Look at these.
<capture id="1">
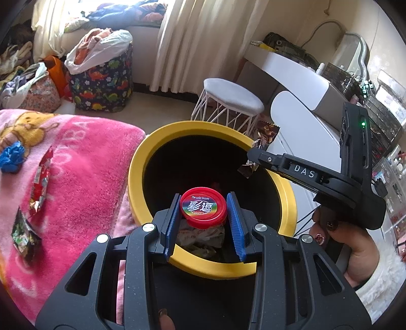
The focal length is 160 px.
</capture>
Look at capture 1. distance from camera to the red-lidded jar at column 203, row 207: 110mm
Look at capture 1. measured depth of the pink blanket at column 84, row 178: 174mm
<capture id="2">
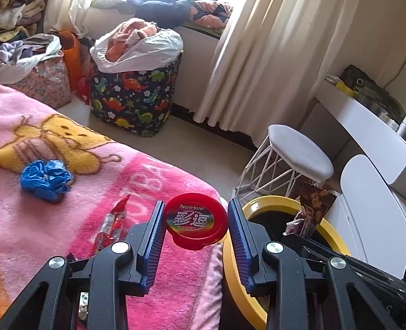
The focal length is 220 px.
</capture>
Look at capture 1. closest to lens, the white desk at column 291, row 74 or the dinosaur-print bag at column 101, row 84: the white desk
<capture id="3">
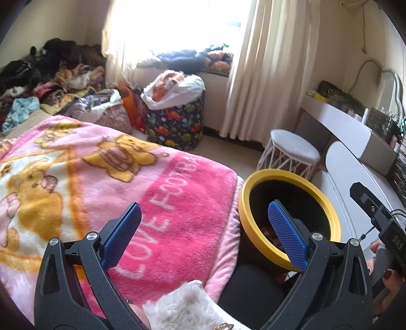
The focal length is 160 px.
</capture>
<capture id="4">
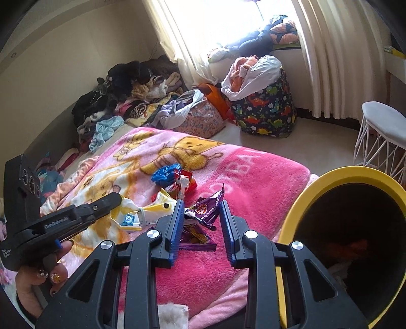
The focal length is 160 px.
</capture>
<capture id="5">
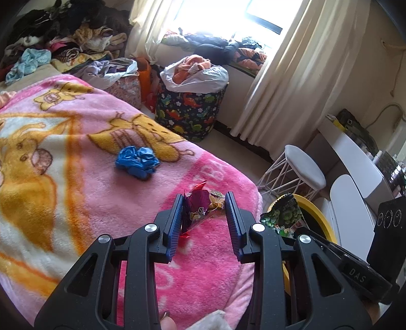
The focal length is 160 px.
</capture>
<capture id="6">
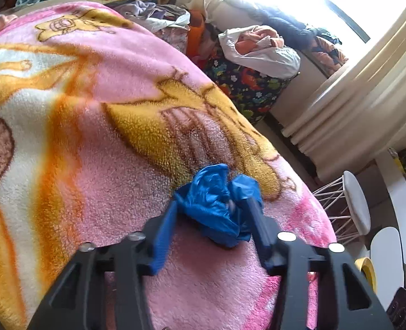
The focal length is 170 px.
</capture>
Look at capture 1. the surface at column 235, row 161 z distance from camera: 338mm
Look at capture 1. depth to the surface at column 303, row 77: 487mm
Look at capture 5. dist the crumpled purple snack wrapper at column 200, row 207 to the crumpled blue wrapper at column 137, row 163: 164mm
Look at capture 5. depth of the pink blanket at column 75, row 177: 185mm
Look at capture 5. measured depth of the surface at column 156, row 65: 1384mm
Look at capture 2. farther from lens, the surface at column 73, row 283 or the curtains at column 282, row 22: the curtains at column 282, row 22
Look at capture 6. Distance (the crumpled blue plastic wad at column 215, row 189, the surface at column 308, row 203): 167mm
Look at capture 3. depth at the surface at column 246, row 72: 1085mm
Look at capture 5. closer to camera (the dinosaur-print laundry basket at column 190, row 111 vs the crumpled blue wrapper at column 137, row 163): the crumpled blue wrapper
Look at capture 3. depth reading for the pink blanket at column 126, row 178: 311mm
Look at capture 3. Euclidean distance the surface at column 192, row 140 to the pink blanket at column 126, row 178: 1036mm
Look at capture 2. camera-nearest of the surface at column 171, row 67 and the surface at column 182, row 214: the surface at column 182, row 214
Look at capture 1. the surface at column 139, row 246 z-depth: 62mm
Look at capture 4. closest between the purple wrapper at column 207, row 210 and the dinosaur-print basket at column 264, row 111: the purple wrapper
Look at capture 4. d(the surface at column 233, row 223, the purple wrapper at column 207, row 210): 40mm
